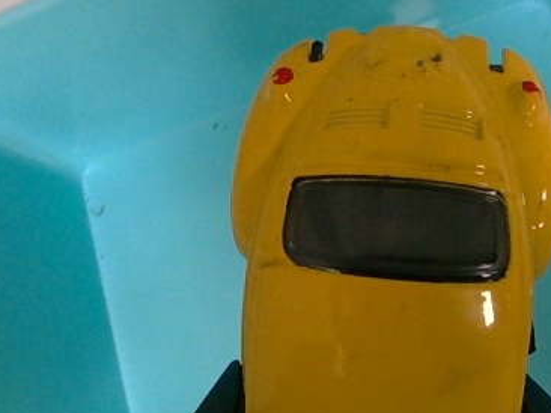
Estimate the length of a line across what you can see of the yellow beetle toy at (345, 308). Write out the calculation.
Physical size ~ 3.6 cm
Edge pixels: (243, 308), (532, 308)
Size in the image = 532 - 243 = 289 px
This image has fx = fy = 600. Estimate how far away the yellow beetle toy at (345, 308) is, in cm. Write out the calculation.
Depth = focal length * physical size / size in the image = 600 * 3.6 / 289 = 7.5 cm
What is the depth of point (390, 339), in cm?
7.1
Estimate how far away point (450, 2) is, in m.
0.23
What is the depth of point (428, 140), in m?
0.07
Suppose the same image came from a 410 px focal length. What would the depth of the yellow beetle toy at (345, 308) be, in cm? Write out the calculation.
Depth = focal length * physical size / size in the image = 410 * 3.6 / 289 = 5.1 cm
